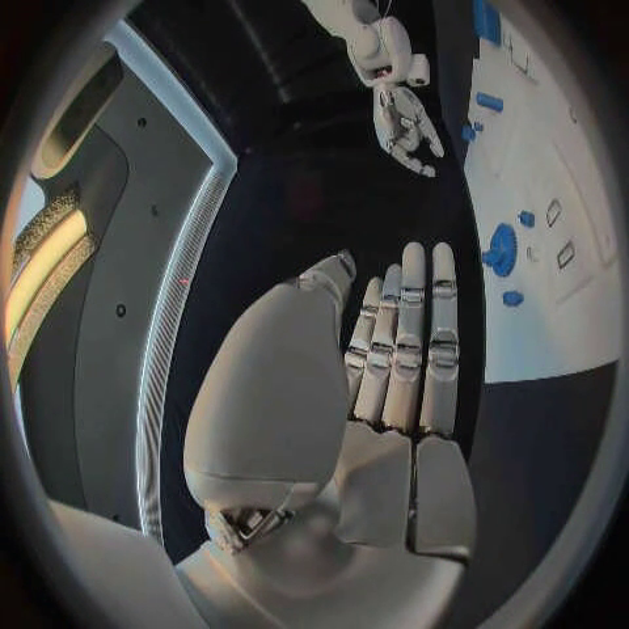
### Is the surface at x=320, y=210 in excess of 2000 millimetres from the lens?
No

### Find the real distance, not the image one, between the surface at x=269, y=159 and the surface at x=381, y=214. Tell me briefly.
About 1131 millimetres, straight-line.

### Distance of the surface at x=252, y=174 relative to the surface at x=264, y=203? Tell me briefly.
Close to 454 millimetres.

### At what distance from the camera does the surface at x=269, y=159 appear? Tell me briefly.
1268 millimetres.

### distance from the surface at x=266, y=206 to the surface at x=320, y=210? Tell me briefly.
approx 421 millimetres

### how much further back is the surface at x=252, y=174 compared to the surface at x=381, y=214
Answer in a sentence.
I'd say 545 millimetres.

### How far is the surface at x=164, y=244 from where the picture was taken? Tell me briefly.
About 1044 millimetres.

